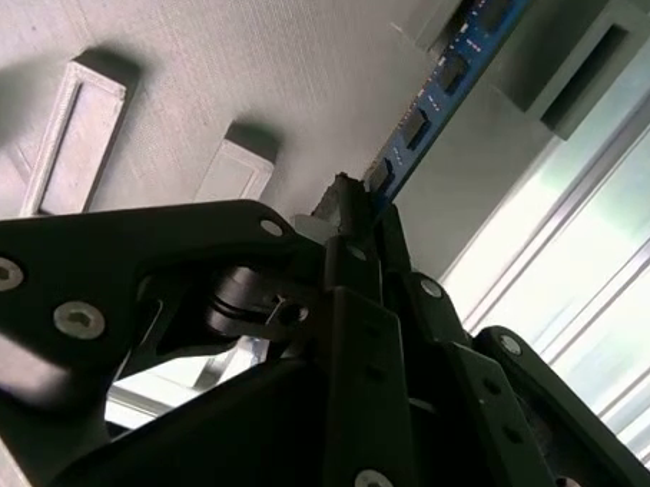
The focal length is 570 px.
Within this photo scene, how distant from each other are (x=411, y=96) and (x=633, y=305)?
4.94 inches

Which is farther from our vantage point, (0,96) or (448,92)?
(0,96)

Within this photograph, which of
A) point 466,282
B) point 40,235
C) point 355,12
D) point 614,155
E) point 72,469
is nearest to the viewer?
point 72,469

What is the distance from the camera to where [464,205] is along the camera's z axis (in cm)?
19.2

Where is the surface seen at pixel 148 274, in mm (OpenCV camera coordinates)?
(-28, 5, 89)

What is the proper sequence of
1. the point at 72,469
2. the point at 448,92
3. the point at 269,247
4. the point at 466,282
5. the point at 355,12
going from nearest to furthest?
the point at 72,469
the point at 269,247
the point at 448,92
the point at 355,12
the point at 466,282

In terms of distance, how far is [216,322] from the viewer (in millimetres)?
111

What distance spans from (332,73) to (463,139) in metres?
0.046

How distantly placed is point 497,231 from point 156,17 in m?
0.132

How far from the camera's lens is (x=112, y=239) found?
90 millimetres

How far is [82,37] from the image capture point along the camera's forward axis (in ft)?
0.537

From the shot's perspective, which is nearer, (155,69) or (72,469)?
(72,469)

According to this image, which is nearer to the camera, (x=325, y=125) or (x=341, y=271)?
(x=341, y=271)

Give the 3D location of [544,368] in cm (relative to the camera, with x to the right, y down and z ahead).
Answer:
(4.6, 2.6, 11.8)

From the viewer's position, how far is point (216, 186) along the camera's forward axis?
178 mm

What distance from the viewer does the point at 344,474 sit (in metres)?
0.066

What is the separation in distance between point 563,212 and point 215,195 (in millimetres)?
120

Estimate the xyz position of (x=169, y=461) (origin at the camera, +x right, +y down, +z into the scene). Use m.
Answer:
(-0.018, 0.025, 0.064)

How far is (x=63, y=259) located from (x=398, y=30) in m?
0.119

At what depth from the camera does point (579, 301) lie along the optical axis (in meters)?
0.219

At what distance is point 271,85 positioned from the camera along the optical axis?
0.171 meters

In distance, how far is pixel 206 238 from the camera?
0.103 m

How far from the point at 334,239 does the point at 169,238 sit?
39 mm
